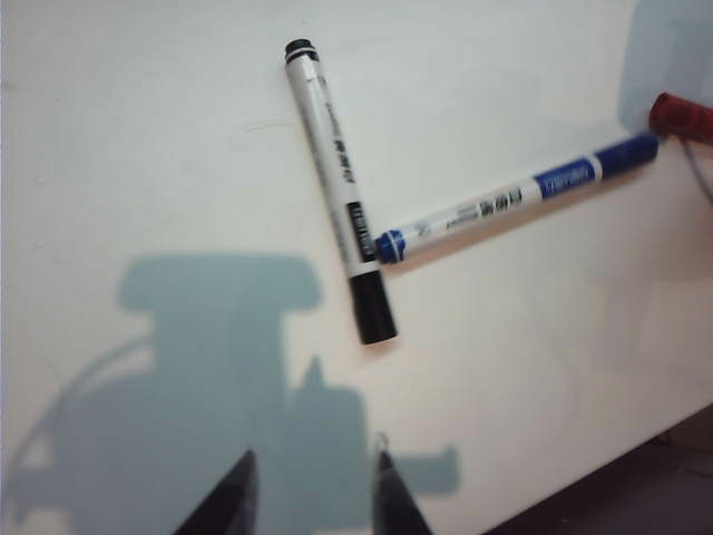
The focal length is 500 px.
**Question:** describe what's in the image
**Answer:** A black-capped marker and a blue-capped marker lie on a white surface, with a red object at the right edge, a shadow across the surface and dark gripper tips at the bottom.

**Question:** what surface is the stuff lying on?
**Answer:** A plain white tabletop.

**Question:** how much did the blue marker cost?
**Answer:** Can't tell from a photo.

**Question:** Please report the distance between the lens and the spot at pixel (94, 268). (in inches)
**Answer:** 9.0 in

